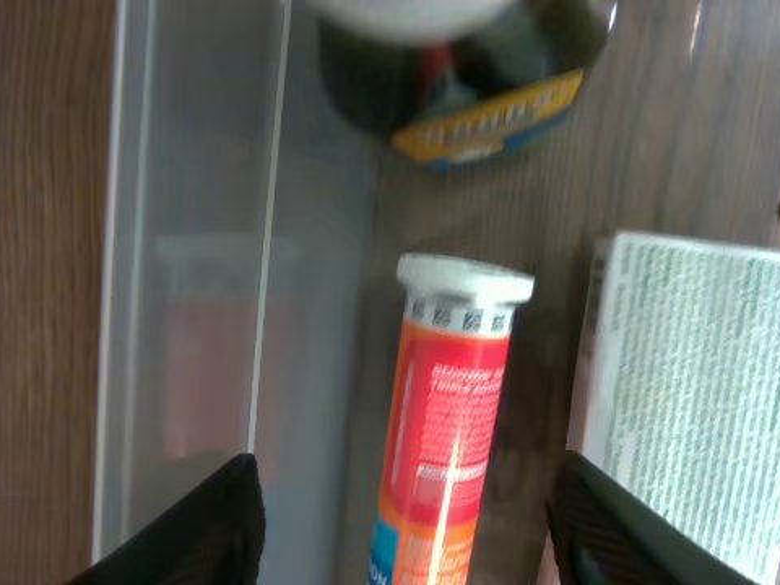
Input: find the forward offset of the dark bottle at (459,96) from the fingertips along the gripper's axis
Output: About 2.1 centimetres.
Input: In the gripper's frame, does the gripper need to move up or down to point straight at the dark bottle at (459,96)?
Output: Up.
